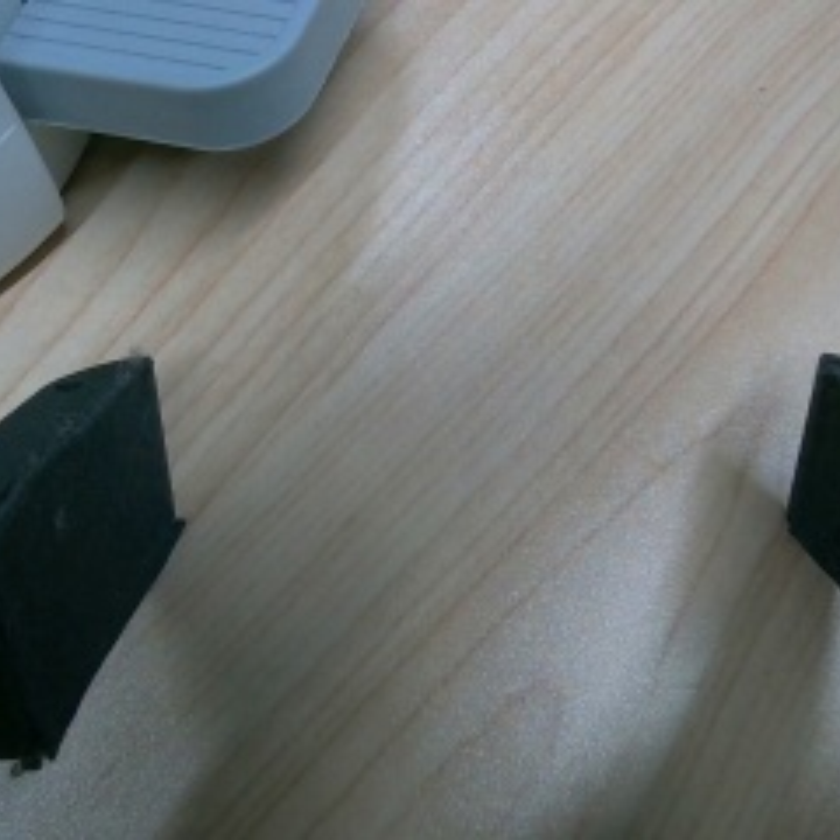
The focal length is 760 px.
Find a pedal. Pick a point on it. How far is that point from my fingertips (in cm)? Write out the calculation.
Where the fingertips would meet: at (499, 463), depth ~ 11.2 cm
Pedal: at (173, 61), depth ~ 9.0 cm
Ahead = object depth - fingertip depth = 9.0 - 11.2 = -2.2 cm
Right of the fingertips ~ -4.1 cm
Down from the fingertips ~ -4.9 cm
Straight-line distance = sqrt(ahead**2 + right**2 + down**2) = sqrt((-2.2)**2 + (-4.1)**2 + (-4.9)**2) = 6.8 cm
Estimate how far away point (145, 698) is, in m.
0.090
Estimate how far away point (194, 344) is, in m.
0.109
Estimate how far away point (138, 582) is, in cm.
8.0
